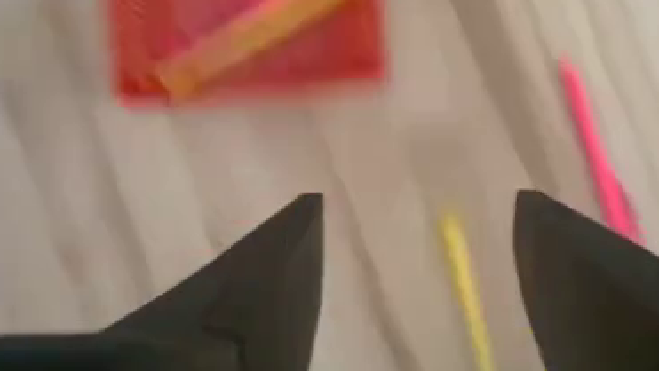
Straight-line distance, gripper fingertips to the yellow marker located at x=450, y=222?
Approximately 0.28 m
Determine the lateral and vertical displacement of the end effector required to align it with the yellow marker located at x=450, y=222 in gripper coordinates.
0.04 m right and 0.15 m down
